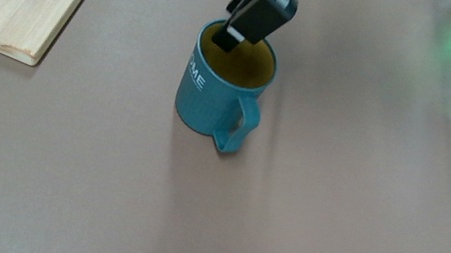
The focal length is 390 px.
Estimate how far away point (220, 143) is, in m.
0.413
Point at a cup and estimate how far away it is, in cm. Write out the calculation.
Pixel: (223, 85)
Edges: (185, 72), (257, 99)
Span in the image = sqrt((257 - 185)^2 + (99 - 72)^2) = 77 px
Physical span: about 7.5 cm
Distance = focal length * physical span / span in the image = 390 * 7.5 / 77 = 38.0 cm
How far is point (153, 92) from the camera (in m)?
0.422
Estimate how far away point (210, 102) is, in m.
0.374
